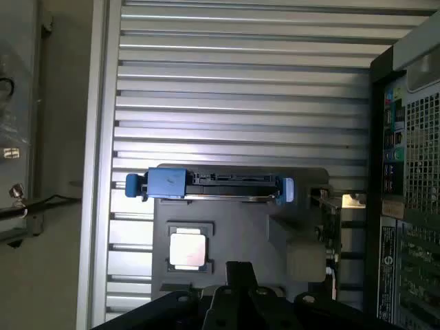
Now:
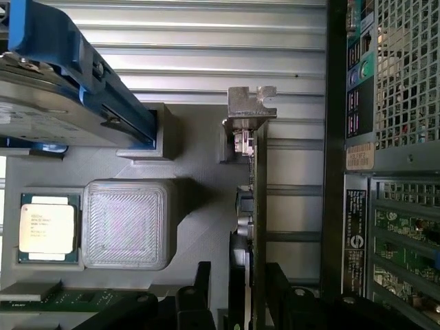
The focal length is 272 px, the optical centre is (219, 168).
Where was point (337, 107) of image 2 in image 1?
[376, 172]
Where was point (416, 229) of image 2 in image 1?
[427, 253]
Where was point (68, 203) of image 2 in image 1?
[200, 233]
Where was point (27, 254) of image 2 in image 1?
[174, 265]
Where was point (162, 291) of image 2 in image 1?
[262, 290]
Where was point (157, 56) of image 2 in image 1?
[253, 132]
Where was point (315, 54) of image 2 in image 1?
[359, 132]
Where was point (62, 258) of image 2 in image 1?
[197, 269]
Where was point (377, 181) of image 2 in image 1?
[403, 222]
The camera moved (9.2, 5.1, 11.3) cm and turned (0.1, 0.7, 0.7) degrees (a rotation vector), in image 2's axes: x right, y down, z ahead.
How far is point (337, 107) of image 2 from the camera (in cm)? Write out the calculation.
In image 1: (376, 172)
Lens distortion: small
With the camera's turn undone = (376, 172) rotated by (-0.1, -0.7, -0.7) degrees = (372, 171)
Shift in y = 171 − 107 = 64 px
Pixels from centre = 171 − 168 = 3 px
Depth = (focal length × move down − pixels from centre × move ahead) ÷ shift = (272 × 5.1 − 3 × 11.3) ÷ 64 = (1387.2 − 33.9) ÷ 64 = 1353.3 ÷ 64 = 21.1 cm
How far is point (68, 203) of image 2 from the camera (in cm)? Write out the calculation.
In image 1: (200, 233)
Lens distortion: small
With the camera's turn undone = (200, 233) rotated by (-0.1, -0.7, -0.7) degrees = (197, 234)
Shift in x = 197 − 68 = 129 px
Pixels from centre = 197 − 219 = -22 px
Depth = (focal length × move right − pixels from centre × move ahead) ÷ shift = (272 × 9.2 − (-22) × 11.3) ÷ 129 = (2502.4 − (-248.6)) ÷ 129 = 2751 ÷ 129 = 21.3 cm
